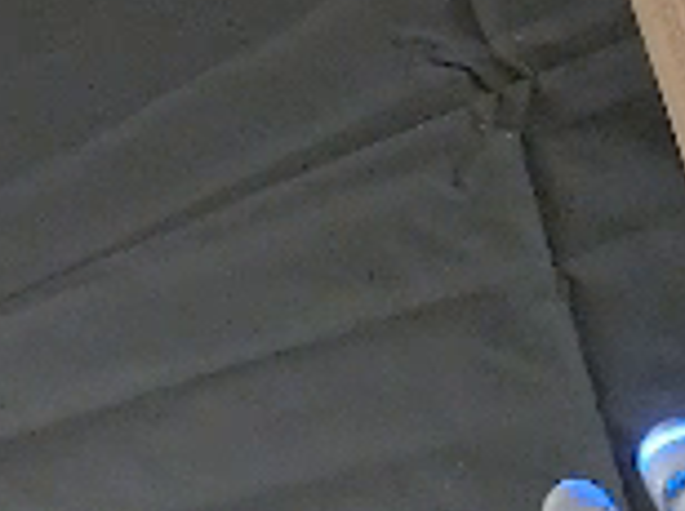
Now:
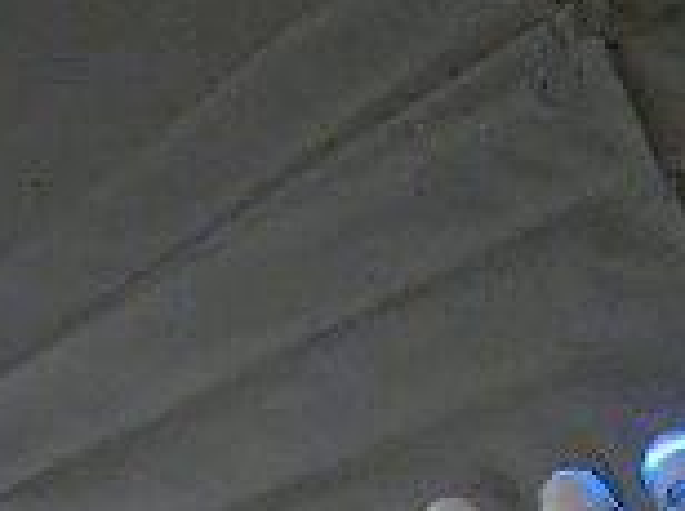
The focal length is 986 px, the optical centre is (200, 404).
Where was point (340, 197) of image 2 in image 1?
[247, 242]
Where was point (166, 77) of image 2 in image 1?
[93, 89]
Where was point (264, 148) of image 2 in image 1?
[180, 179]
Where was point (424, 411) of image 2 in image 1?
[300, 469]
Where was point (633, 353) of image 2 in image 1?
[507, 447]
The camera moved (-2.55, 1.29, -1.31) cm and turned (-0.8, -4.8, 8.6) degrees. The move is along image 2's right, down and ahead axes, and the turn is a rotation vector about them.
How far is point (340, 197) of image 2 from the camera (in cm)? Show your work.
Match in image 1: (247, 242)
Lens distortion: small, but non-square pixels can throw off triangulation
Estimated depth ≈ 69.8 cm
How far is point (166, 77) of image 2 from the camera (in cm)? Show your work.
Match in image 1: (93, 89)
Lens distortion: small, but non-square pixels can throw off triangulation
Estimated depth ≈ 76.0 cm
